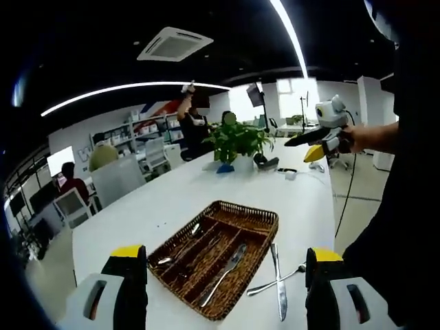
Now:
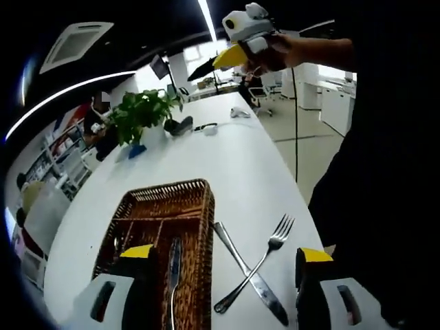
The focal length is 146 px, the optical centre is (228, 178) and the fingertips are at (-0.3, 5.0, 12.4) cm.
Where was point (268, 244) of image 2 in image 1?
[298, 267]
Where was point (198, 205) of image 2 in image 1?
[266, 229]
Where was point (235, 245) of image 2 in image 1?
[279, 260]
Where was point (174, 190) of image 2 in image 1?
[253, 213]
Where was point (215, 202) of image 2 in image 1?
[277, 231]
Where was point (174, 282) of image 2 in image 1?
[230, 267]
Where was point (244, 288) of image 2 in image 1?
[271, 286]
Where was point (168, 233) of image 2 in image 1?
[238, 238]
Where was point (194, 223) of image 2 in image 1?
[261, 238]
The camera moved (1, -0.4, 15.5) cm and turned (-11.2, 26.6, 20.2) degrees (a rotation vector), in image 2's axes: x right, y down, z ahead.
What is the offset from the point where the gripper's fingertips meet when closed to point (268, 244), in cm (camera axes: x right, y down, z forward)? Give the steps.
In image 1: (298, 267)
Lens distortion: too large to triangulate
Depth ≈ 22.5 cm
Right of the camera ≈ 6.9 cm
Down from the camera ≈ 11.4 cm
From the fingertips = (right, down, depth) - fingertips = (6.9, 11.4, 22.5) - (-0.3, 5.0, 12.4) = (7.2, 6.4, 10.1) cm
Between the fingers? no
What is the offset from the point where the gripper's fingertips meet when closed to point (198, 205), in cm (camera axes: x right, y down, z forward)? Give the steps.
In image 1: (266, 229)
Lens distortion: too large to triangulate
Depth ≈ 31.7 cm
Right of the camera ≈ -6.7 cm
Down from the camera ≈ 6.1 cm
From the fingertips = (right, down, depth) - fingertips = (-6.7, 6.1, 31.7) - (-0.3, 5.0, 12.4) = (-6.4, 1.1, 19.3) cm
Between the fingers? no
